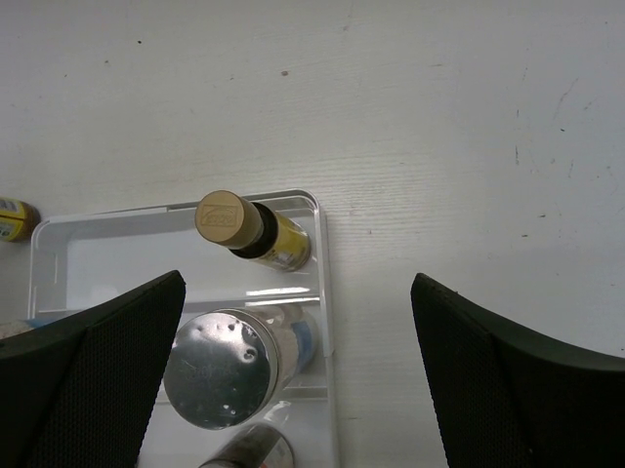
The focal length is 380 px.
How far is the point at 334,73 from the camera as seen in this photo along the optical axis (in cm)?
36.8

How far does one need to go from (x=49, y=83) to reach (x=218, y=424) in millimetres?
443

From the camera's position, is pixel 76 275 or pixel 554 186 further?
pixel 76 275

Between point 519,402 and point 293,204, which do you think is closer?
point 519,402

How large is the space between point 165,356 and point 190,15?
1.323ft

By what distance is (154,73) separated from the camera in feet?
1.331

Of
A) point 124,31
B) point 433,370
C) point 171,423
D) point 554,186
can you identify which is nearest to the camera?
point 433,370

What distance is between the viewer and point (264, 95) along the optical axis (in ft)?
1.241

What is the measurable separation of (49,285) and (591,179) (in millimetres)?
493

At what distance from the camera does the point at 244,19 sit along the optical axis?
15.55 inches

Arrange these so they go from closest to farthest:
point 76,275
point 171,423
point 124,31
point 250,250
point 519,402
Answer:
point 519,402
point 250,250
point 171,423
point 76,275
point 124,31

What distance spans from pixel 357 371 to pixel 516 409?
10.41 inches

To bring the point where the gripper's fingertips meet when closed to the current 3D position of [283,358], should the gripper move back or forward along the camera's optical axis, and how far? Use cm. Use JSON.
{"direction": "forward", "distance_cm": 5.9}

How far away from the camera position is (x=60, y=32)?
1.435 ft

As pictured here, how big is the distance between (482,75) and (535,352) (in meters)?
0.336

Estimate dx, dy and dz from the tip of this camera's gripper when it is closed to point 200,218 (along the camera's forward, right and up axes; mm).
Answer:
(49, -52, 27)

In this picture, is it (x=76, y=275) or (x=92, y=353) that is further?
(x=76, y=275)

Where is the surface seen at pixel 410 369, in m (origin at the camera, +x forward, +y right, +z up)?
(0.317, 0.081, -0.107)

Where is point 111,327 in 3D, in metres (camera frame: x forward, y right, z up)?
(0.099, -0.052, -0.023)

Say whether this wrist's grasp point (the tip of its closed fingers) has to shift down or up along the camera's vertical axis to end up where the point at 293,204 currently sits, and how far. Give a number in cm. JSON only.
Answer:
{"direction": "up", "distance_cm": 4.7}

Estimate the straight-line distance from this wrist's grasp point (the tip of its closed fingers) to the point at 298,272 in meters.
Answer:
0.192

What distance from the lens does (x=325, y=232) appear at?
335 mm

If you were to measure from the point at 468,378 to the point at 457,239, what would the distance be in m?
0.248

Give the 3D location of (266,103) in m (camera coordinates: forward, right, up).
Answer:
(0.377, -0.046, 0.134)

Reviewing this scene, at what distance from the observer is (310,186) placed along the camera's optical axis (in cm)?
35.6

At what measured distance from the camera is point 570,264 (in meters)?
0.306

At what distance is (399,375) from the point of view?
317 mm
